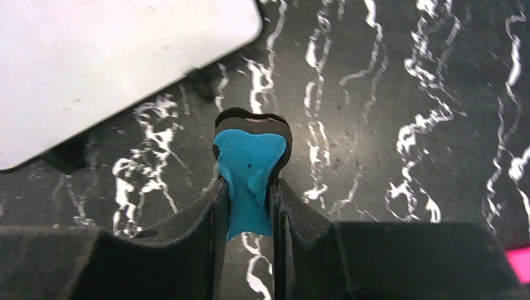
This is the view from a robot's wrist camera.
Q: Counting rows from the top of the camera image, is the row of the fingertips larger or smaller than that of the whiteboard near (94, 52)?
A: larger
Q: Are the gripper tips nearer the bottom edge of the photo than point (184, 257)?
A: no
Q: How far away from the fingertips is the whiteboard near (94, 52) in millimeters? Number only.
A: 169
